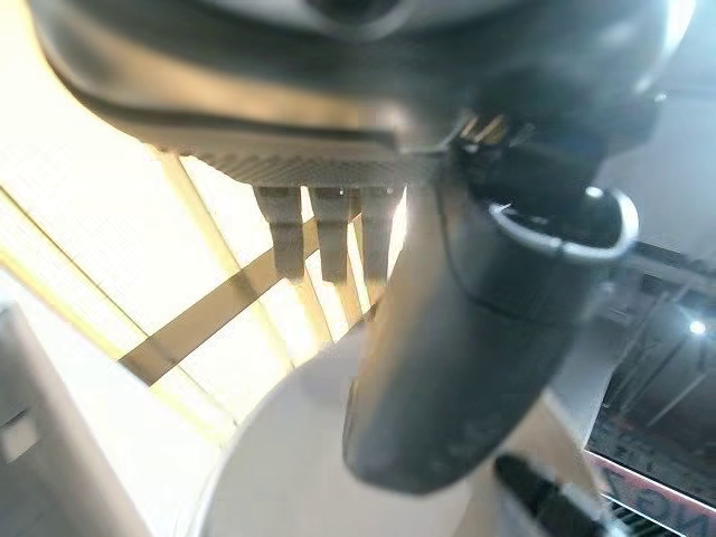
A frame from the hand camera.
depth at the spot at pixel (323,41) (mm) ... 42
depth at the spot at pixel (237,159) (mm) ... 62
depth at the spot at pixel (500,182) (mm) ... 59
